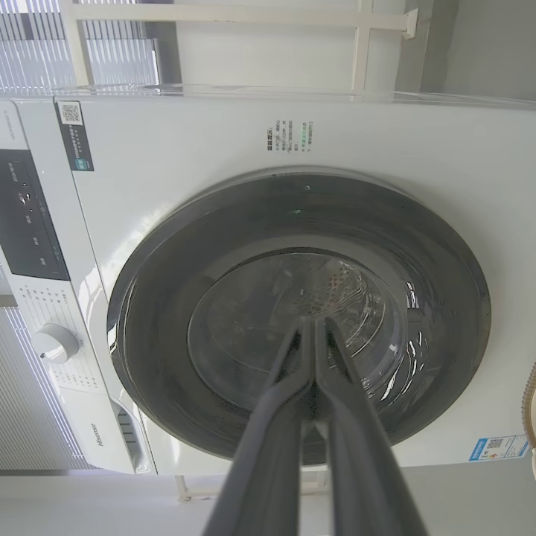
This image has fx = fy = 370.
If a box is put right beside the washer at 423,150 on its left-hand side in the picture, is it horizontally closer to the dial than the washer at 423,150 is?
Yes
Suppose the picture is reflected across a vertical line. Would the dial then sit to the left or right of the washer at 423,150?
Right
For a grab at the centre of this view, which way should the robot correct to get the dark display, right or left?
Left
To slide the dark display to the nearest side edge of the photo, which way should it move, right or left?
Left
